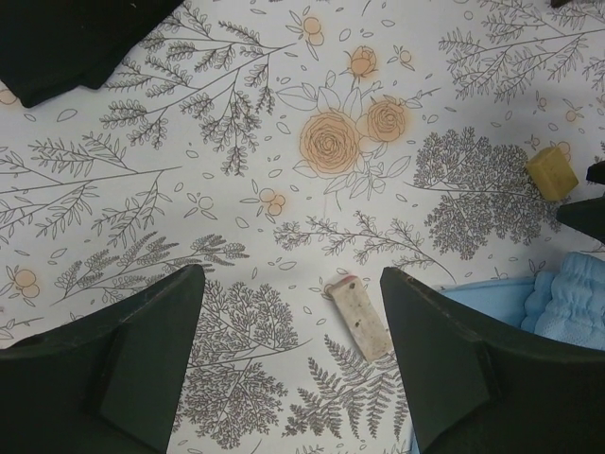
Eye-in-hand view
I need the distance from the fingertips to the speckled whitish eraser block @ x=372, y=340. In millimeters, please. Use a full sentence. Measured at the fingertips, my distance to the speckled whitish eraser block @ x=372, y=340 is 112 millimetres.
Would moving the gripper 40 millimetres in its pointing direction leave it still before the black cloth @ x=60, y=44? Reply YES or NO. YES
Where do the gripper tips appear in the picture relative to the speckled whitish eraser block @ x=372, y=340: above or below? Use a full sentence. In the picture, the gripper tips are above the speckled whitish eraser block @ x=372, y=340.
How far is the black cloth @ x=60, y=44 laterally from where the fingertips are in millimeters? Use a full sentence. I need to move sideways to line up with the black cloth @ x=60, y=44, and the move is 119 millimetres left.
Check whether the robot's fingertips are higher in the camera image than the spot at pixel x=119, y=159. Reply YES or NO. NO.
